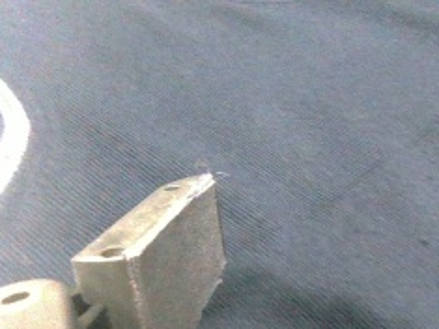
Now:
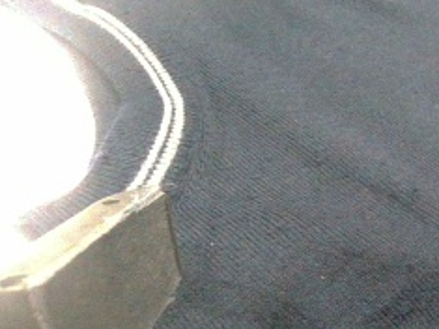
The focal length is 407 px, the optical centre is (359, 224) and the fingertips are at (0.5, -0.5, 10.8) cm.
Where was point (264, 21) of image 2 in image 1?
[132, 41]
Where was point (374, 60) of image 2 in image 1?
[233, 73]
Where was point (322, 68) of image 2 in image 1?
[180, 84]
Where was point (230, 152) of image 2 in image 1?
[72, 172]
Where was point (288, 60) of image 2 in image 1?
[147, 79]
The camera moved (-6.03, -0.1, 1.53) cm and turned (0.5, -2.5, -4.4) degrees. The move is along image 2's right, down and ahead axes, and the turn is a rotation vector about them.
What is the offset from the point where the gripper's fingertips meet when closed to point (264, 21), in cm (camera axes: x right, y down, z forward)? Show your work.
Same point in image 1: (132, 41)
Lens distortion: small
Without the rotation = (132, 41) rotated by (-0.5, 2.5, 4.4) degrees = (170, 33)
Shift in x = 170 - 264 = -94 px
Pixels from centre = 170 - 359 = -189 px
Depth = (focal length × move right - pixels from centre × move ahead) / shift = (407 × (-6.03) - (-189) × 1.53) / (-94) = (-2454.21 - (-289.17)) / (-94) = -2165.04 / (-94) = 23.0 cm
Right of the camera = (x - centre x) × depth / focal length = (264 - 359) × 23.0 / 407 = -5.4 cm
Down from the camera = (y - centre y) × depth / focal length = (21 - 224) × 23.0 / 407 = -11.5 cm
Offset = (right, down, depth) - fingertips = (-5.4, -11.5, 23.0) - (0.5, -0.5, 10.8) = (-5.9, -11.0, 12.2) cm
Between the fingers? no
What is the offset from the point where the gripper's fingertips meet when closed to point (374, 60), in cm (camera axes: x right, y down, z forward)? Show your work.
Same point in image 1: (233, 73)
Lens distortion: small
Without the rotation = (233, 73) rotated by (-0.5, 2.5, 4.4) degrees = (264, 70)
Shift in x = 264 - 374 = -110 px
Pixels from centre = 264 - 359 = -95 px
Depth = (focal length × move right - pixels from centre × move ahead) / shift = (407 × (-6.03) - (-95) × 1.53) / (-110) = (-2454.21 - (-145.35)) / (-110) = -2308.86 / (-110) = 21.0 cm
Right of the camera = (x - centre x) × depth / focal length = (374 - 359) × 21.0 / 407 = 0.8 cm
Down from the camera = (y - centre y) × depth / focal length = (60 - 224) × 21.0 / 407 = -8.5 cm
Offset = (right, down, depth) - fingertips = (0.8, -8.5, 21.0) - (0.5, -0.5, 10.8) = (0.3, -8.0, 10.2) cm
Between the fingers? no
